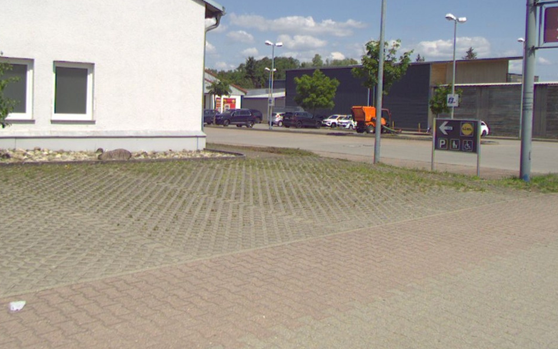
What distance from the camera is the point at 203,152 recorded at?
1446 cm

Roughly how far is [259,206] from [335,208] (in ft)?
3.46

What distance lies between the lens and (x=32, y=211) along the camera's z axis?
6.78m

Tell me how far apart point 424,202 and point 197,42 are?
27.7 feet

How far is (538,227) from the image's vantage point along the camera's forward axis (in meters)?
8.06

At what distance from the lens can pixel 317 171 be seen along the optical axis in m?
12.1

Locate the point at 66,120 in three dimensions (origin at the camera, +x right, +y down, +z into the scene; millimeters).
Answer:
(-5025, -1208, 13312)

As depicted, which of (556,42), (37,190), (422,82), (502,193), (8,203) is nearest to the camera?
(8,203)

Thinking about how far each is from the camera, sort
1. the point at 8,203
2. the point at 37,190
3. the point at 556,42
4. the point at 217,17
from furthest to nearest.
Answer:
the point at 217,17 > the point at 556,42 > the point at 37,190 > the point at 8,203

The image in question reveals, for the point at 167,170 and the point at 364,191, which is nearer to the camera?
the point at 364,191

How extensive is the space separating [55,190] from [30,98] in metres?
5.60

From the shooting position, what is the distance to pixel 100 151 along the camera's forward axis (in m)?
13.3

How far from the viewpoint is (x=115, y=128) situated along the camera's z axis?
14150 mm

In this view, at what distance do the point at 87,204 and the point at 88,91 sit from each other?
713cm

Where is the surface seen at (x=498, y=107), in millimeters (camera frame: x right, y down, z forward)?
(21284, -6462, 60573)

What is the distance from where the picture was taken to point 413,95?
69.0 meters

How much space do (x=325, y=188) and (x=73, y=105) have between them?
6.97 meters

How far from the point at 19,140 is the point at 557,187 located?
1120 centimetres

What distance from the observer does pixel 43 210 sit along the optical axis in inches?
269

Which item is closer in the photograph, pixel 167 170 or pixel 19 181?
pixel 19 181

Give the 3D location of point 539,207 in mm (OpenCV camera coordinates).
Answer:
(3891, 460, 9570)

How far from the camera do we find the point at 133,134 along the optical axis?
14.4 meters
